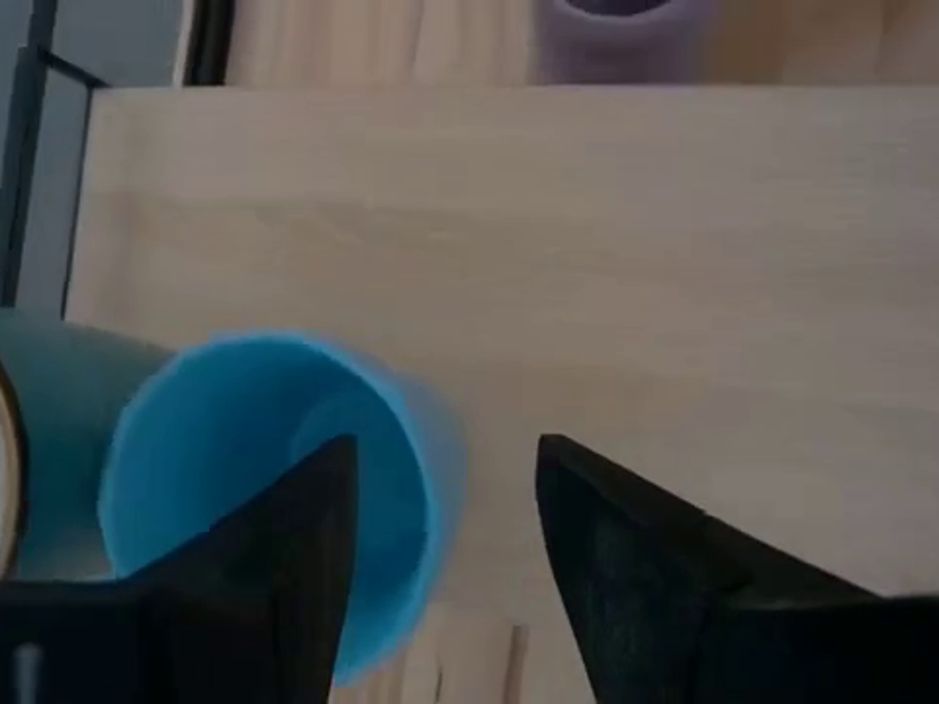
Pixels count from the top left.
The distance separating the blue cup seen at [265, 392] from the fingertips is 91 mm.
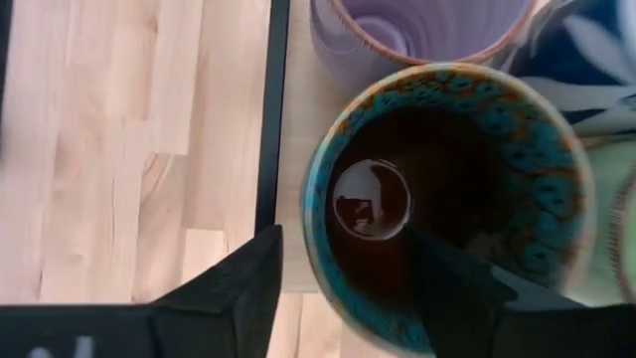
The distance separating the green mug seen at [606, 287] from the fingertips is 110 mm.
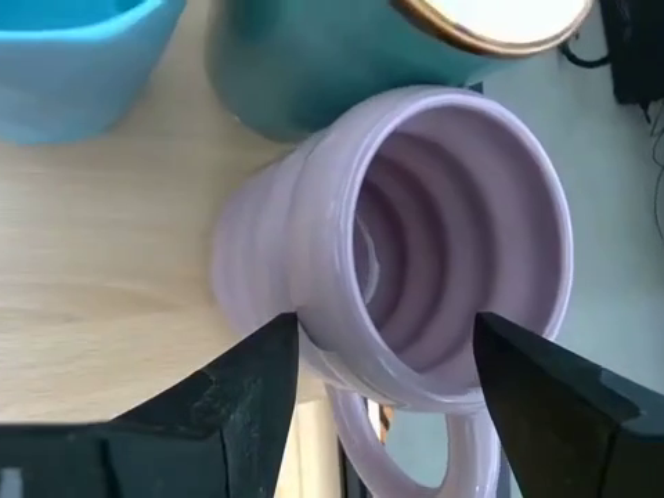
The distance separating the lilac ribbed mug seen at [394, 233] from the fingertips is 69 mm.
